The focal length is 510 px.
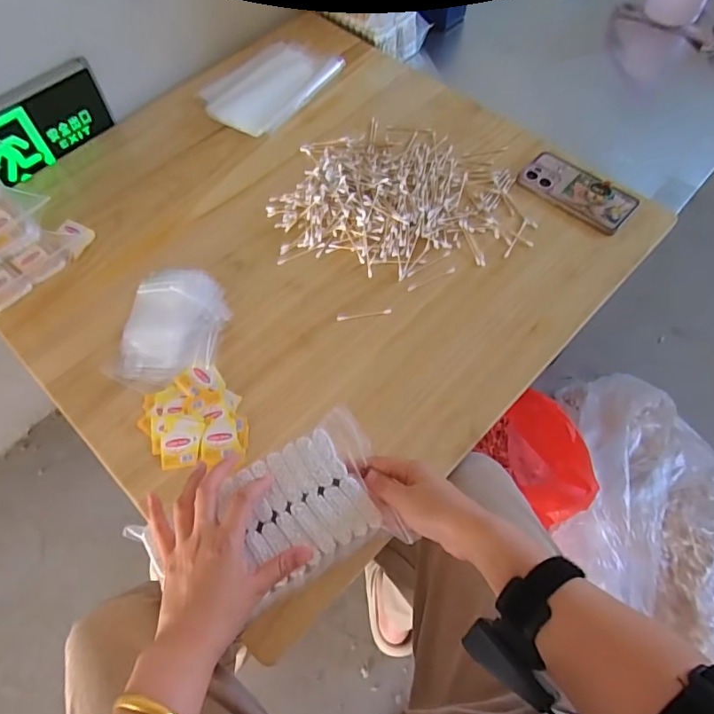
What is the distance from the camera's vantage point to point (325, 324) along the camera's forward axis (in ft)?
2.163

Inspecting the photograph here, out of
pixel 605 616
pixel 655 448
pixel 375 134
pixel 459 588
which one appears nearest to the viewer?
pixel 605 616

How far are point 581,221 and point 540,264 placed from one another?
100 mm

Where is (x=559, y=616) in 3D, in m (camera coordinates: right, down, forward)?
(0.136, 0.176, 0.341)

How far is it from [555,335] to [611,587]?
1.158 feet

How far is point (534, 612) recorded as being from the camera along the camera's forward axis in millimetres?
353

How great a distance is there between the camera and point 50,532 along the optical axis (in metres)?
1.022

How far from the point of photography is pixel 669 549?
91.3 cm

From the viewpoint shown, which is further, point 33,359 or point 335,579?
point 33,359

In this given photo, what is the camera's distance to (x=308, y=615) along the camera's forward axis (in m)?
0.505

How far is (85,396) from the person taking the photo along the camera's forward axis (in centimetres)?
61.8

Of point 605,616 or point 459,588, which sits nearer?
point 605,616

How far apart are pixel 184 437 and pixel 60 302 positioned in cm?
28.1

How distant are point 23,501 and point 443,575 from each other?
37.41 inches

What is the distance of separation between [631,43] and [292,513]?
1.152 meters

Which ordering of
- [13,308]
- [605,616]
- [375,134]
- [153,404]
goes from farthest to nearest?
[375,134]
[13,308]
[153,404]
[605,616]

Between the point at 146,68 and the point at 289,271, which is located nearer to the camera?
the point at 289,271

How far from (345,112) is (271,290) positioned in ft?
1.160

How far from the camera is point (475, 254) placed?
2.279 feet

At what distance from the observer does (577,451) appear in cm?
75.4

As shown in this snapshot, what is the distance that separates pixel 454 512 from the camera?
415mm

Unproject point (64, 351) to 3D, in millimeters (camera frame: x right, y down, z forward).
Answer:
(-380, -7, 653)

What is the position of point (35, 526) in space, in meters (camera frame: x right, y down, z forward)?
(-0.661, 0.348, 1.027)
